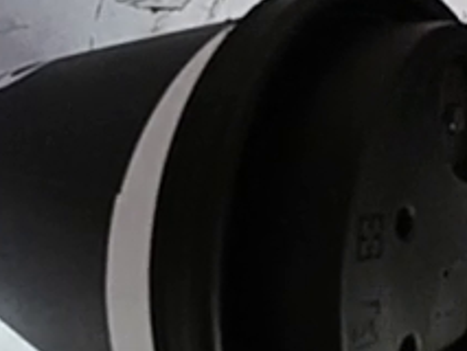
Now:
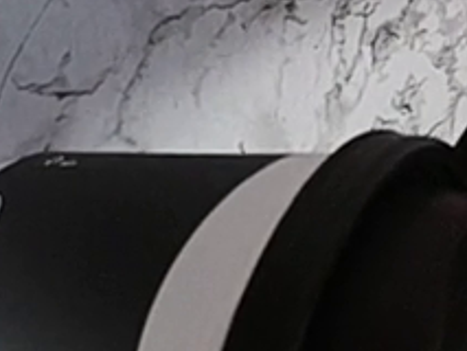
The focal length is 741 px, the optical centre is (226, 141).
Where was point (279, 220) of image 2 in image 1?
moved
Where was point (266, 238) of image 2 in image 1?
moved
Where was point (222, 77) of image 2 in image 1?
hidden
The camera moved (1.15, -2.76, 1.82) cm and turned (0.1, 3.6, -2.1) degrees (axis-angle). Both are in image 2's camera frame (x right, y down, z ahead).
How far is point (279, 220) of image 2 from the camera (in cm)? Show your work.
Same point in image 1: it moved, so can't triangulate
Estimated depth ≈ 10.1 cm
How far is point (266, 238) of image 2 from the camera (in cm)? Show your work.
Same point in image 1: it moved, so can't triangulate
Estimated depth ≈ 10.0 cm
